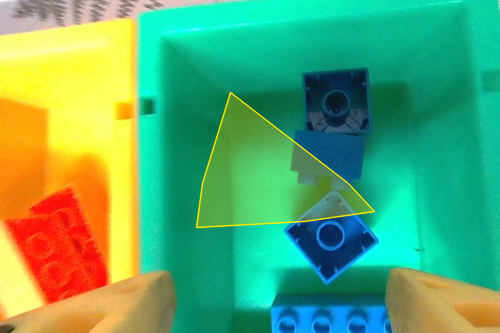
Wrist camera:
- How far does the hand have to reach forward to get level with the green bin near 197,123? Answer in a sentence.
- Along the tool axis, the green bin near 197,123 sits beyond the tool tip by 66 mm.
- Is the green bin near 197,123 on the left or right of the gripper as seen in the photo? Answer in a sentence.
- To line up with the green bin near 197,123, the gripper must shift left.
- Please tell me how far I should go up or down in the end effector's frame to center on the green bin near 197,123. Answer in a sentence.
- According to the wrist camera, the green bin near 197,123 sits relative to the claw's center line at 25 mm up.
